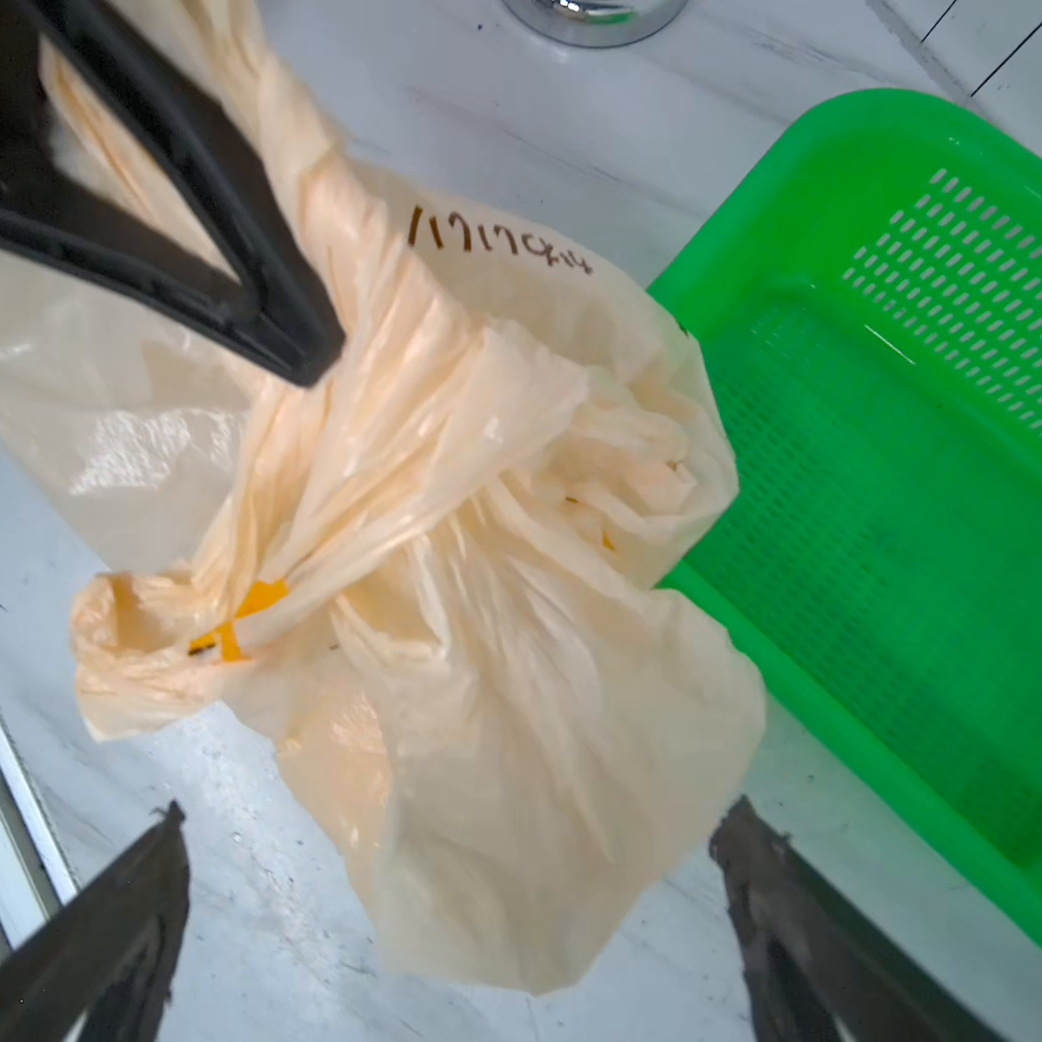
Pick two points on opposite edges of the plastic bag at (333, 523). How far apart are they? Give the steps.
True size ≈ 14.0 cm
Endpoints: (184, 715), (559, 236)
Size in the image = √((559 − 184)² + (715 − 236)²) = 608 px
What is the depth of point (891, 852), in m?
0.309
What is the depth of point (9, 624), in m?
0.325
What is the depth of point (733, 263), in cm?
29.1
